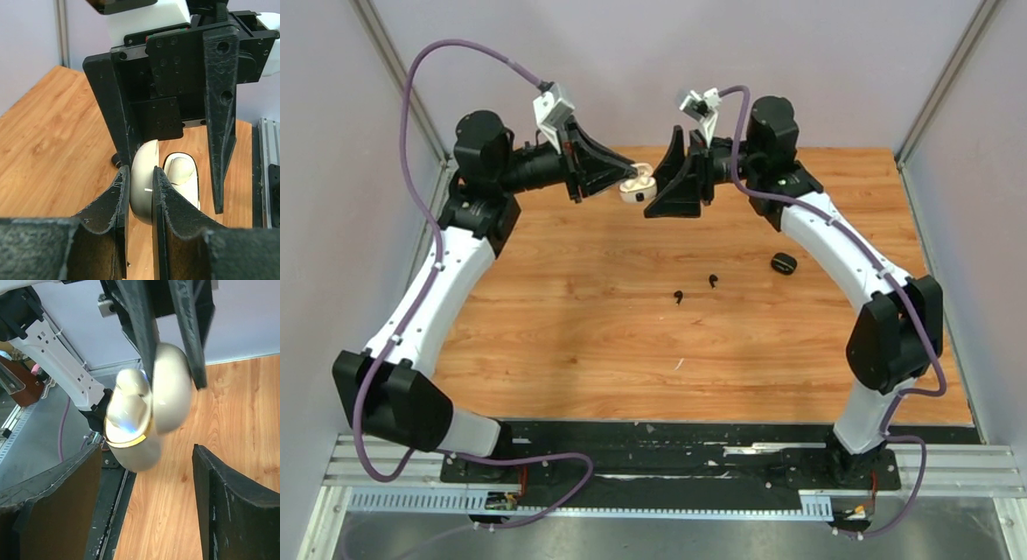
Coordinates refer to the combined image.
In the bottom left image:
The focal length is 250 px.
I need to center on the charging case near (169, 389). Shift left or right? Right
